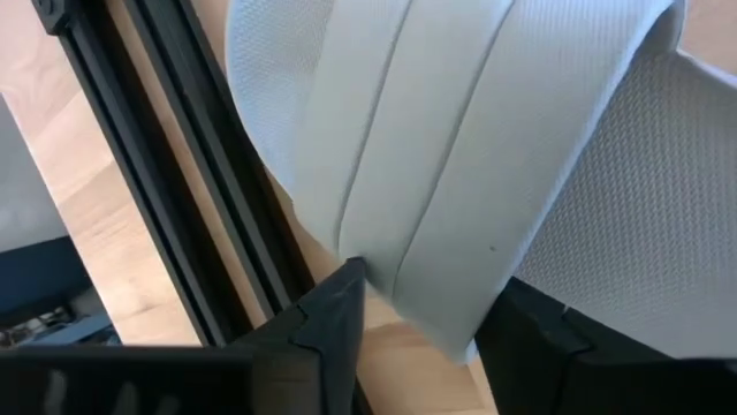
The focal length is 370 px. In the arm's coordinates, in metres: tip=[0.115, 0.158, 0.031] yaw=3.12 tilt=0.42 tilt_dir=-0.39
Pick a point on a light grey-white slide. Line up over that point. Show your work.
Light grey-white slide: at (495, 136)
Where the gripper would land: (406, 276)
Offset right in the picture ≈ 0.024 m
Offset up in the picture ≈ 0.041 m
Picture right, in the arm's axes = (cos(yaw), sin(yaw)) = (cos(3.12), sin(3.12)) = (-1.000, 0.022)
Picture up, in the arm's axes = (-sin(yaw), cos(yaw)) = (-0.022, -1.000)
Move = offset right × picture right + offset up × picture up = 0.024 × (-1.000, 0.022) + 0.041 × (-0.022, -1.000) = (-0.025, -0.040) m
New position = tip + move = (0.115, 0.158) + (-0.025, -0.040) = (0.090, 0.118) m
Distance to move = √((-0.025)² + (-0.040)²) = 0.047 m
Lined up already (within 0.02 m)? 0.047 ≥ 0.02, so no
